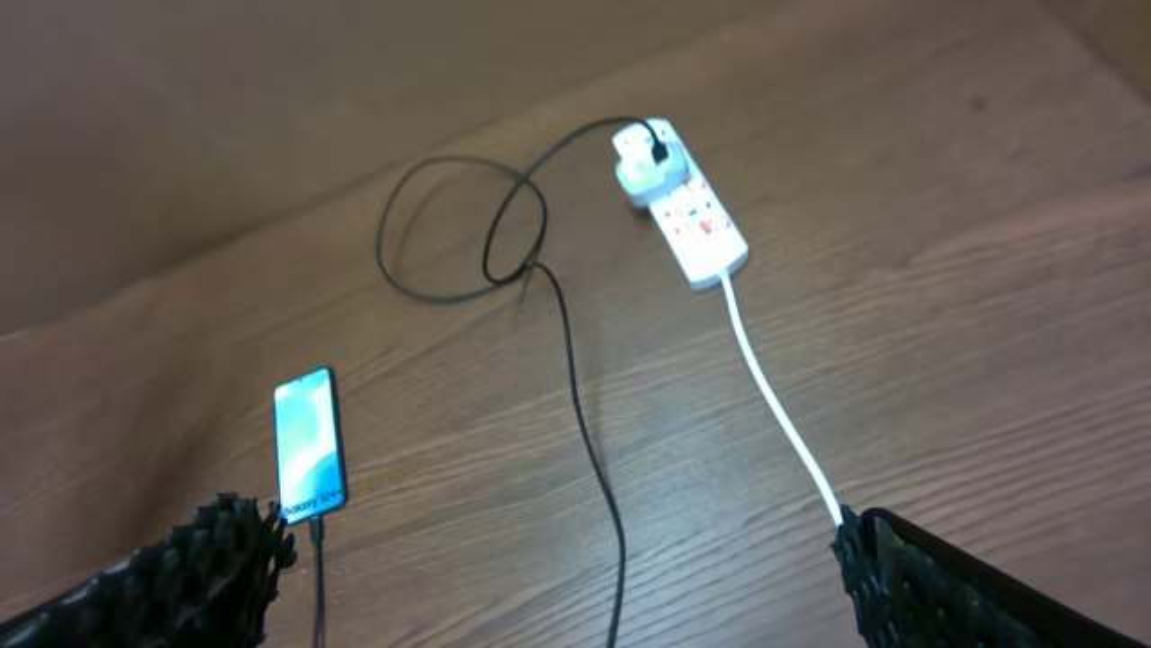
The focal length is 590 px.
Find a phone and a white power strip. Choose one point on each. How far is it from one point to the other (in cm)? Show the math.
Phone: pixel (310, 449), depth: about 61.3 cm
White power strip: pixel (693, 218), depth: about 57.8 cm
Difference in the image plane: about 46.1 cm
Depth difference = 61.3 - 57.8 = 3.5 cm
Total distance = sqrt(difference in the image plane^2 + depth difference^2) = sqrt(46.1^2 + 3.5^2) = 46.2 cm
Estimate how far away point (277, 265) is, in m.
0.75
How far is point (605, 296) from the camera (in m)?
0.60
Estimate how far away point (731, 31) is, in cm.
69.5
